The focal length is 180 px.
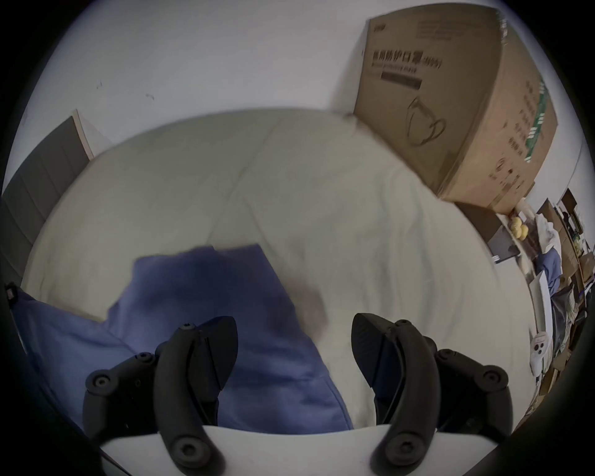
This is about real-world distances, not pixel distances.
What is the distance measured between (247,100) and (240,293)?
762 mm

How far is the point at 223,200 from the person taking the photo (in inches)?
8.62

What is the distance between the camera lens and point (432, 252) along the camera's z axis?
19.5cm

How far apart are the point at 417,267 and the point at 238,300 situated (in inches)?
7.89

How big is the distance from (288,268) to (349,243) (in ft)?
0.246

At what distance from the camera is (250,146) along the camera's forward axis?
323mm

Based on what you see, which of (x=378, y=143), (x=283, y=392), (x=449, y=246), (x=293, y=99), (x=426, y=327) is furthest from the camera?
(x=293, y=99)

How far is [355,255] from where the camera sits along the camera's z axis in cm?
18.3

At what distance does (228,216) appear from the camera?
7.98 inches

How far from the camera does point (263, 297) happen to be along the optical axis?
0.146 metres

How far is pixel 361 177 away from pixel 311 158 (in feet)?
0.315

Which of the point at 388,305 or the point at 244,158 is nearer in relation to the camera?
the point at 388,305

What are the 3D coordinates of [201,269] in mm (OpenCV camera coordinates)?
(-95, 30, 156)

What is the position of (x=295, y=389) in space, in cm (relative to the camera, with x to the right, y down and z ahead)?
(-0.2, 11.5, 10.2)

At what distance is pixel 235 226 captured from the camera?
0.194 m

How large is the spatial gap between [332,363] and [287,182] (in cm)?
23.1

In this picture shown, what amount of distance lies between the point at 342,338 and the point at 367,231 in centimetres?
12.8

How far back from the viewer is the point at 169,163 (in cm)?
28.3

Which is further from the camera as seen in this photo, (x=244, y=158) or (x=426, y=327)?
(x=244, y=158)

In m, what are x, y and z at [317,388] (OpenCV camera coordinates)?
(0.016, 0.116, 0.103)

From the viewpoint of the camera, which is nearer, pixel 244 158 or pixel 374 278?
pixel 374 278

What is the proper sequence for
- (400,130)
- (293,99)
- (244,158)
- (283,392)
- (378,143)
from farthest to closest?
(293,99) > (378,143) > (400,130) > (244,158) > (283,392)

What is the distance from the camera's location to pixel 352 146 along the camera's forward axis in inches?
14.37
